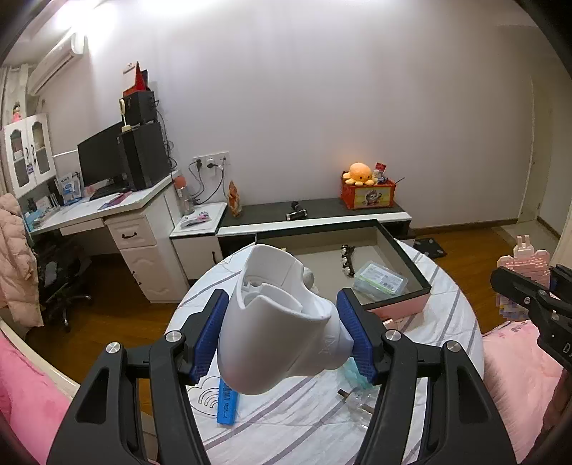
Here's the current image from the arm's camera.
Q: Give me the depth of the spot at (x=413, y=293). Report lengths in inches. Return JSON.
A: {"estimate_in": 11.2}
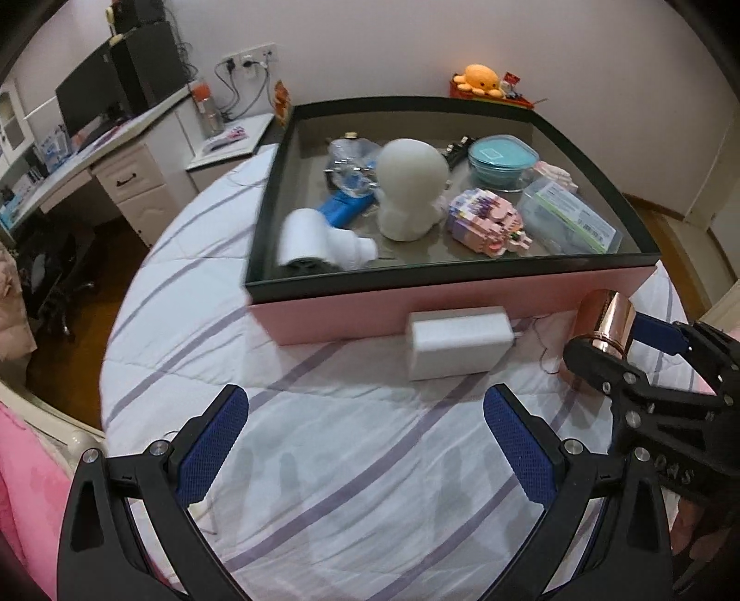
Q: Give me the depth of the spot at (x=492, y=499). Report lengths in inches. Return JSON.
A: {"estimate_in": 4.3}
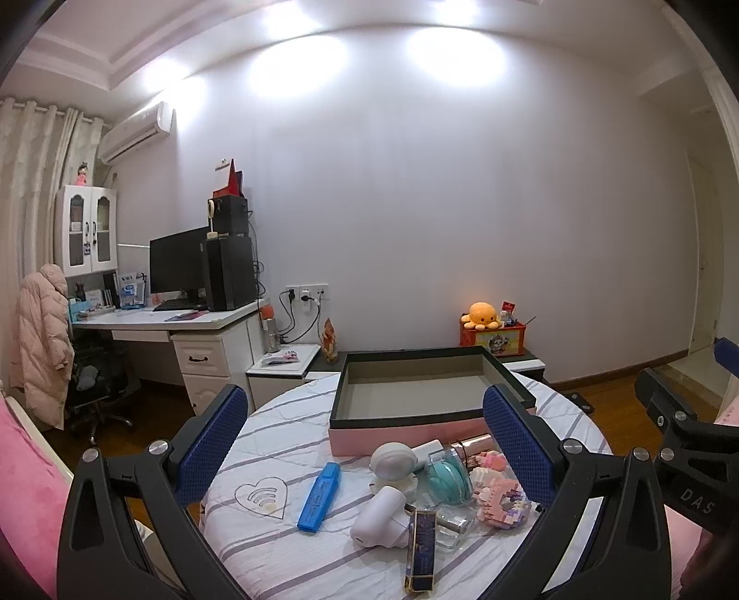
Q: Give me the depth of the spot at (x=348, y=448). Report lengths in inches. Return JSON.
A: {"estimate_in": 13.1}
